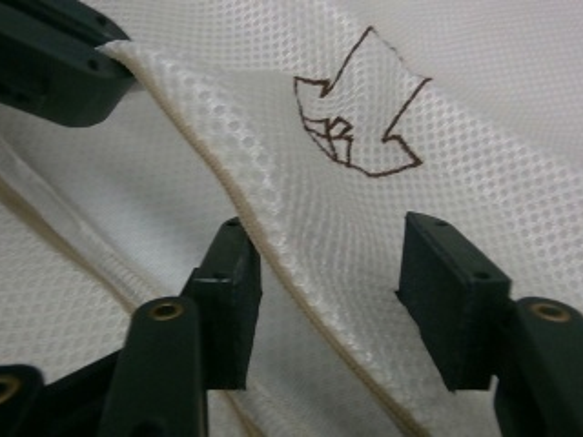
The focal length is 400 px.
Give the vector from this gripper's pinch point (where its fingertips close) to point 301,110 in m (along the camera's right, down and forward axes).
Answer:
(-0.007, -0.049, 0.034)

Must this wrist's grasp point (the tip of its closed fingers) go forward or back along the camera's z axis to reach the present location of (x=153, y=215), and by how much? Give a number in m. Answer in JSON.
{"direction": "forward", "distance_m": 0.021}

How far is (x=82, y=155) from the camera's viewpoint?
0.14m

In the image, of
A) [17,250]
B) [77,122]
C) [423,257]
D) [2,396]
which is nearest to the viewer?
[2,396]

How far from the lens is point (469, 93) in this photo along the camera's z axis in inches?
6.28

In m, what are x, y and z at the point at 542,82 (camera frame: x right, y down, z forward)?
(0.105, -0.057, 0.163)

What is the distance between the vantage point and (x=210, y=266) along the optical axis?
2.89 inches

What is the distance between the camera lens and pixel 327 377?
9.7 centimetres

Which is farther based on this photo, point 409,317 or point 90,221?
point 90,221

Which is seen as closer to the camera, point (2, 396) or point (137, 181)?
point (2, 396)

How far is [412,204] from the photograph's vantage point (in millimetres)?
127

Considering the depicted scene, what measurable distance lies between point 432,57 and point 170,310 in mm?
155

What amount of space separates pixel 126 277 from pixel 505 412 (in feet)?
0.34

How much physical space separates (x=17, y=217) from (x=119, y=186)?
0.03 metres

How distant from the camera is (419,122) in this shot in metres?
0.14

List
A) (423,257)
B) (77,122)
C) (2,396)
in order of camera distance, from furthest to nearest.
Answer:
(77,122)
(423,257)
(2,396)

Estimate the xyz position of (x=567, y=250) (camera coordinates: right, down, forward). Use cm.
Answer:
(8.8, 1.0, 12.4)

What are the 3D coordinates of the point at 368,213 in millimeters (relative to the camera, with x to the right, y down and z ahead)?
(23, -1, 117)

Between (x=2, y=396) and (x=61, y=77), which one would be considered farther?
(x=61, y=77)

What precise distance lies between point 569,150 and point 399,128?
66 mm

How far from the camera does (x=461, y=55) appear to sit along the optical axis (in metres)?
0.17

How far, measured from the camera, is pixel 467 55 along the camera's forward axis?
169mm

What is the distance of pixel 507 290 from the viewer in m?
0.07

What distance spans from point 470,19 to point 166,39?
0.14 meters

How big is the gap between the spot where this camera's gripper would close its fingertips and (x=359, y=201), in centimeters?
2.1

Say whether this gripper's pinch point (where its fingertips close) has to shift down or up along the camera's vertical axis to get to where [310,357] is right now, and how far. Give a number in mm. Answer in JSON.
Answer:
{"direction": "down", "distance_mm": 27}

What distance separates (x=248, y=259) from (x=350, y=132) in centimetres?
8.1
